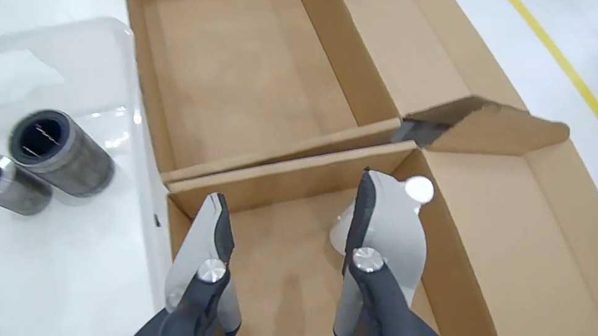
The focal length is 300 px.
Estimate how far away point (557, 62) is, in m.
1.401
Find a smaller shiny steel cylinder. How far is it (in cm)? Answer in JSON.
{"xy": [8, 185], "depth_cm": 22.5}
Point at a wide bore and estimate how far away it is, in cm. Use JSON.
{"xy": [61, 153], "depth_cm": 21.7}
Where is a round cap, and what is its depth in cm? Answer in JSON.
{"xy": [419, 190], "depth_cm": 16.0}
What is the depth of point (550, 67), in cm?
137.5
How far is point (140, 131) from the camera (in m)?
0.204
